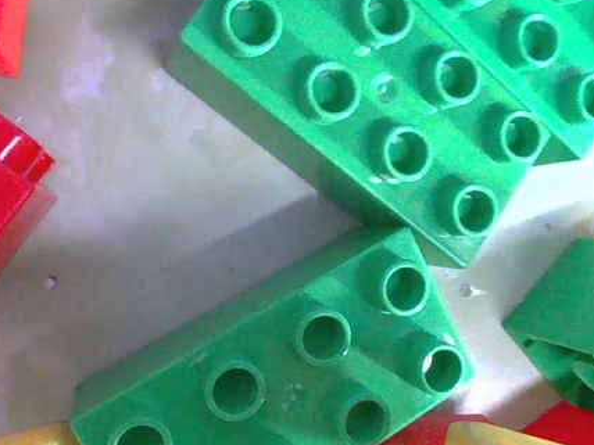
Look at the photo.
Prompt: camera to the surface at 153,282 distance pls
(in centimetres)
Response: 10.0 cm

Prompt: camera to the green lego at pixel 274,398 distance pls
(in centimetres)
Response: 8.6 cm

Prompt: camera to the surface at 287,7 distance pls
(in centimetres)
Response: 8.8 cm

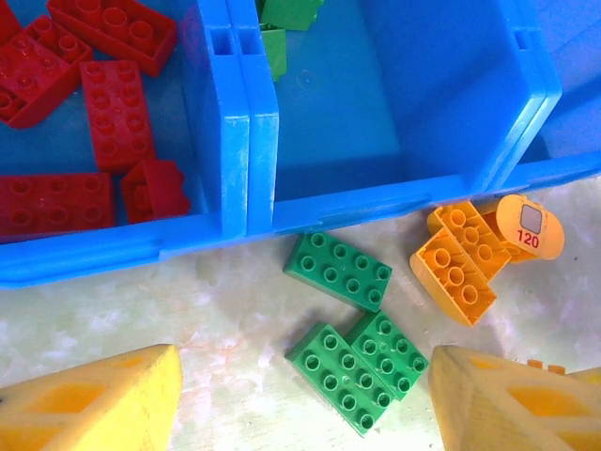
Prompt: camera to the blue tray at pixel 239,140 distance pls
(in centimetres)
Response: 14.1 cm

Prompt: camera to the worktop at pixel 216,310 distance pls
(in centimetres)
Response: 22.5 cm

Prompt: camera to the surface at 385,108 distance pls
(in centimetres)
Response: 28.7 cm

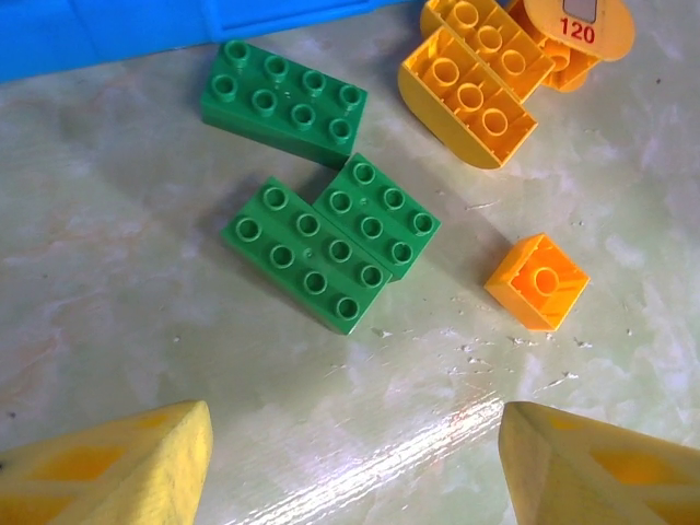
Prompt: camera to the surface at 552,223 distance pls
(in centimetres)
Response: 22.2 cm

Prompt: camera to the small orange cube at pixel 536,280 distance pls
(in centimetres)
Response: 19.6 cm

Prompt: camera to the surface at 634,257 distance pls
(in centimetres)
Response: 23.2 cm

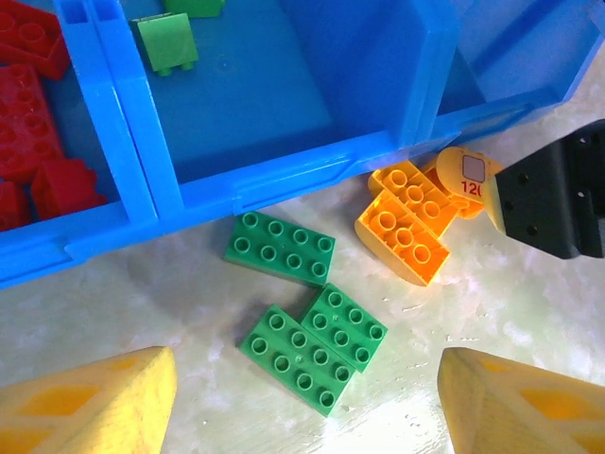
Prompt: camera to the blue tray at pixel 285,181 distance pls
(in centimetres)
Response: 20.5 cm

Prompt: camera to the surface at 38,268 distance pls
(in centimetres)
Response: 17.9 cm

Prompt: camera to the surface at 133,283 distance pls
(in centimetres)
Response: 21.6 cm

